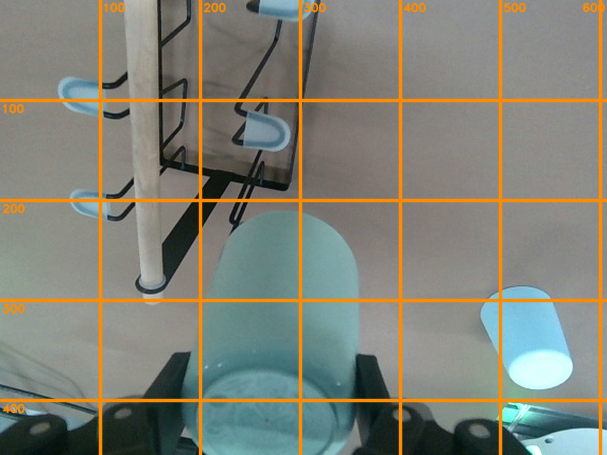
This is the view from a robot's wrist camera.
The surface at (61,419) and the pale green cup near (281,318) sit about 6.7 centimetres from each other.
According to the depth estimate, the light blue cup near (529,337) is 39.2 centimetres from the camera.
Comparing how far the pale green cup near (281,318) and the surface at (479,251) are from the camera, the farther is the surface at (479,251).
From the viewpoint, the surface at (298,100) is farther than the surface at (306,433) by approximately 23.0 centimetres.
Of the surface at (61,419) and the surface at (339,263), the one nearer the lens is the surface at (61,419).
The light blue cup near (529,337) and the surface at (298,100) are 31.2 centimetres apart.
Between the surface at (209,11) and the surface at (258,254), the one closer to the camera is the surface at (258,254).
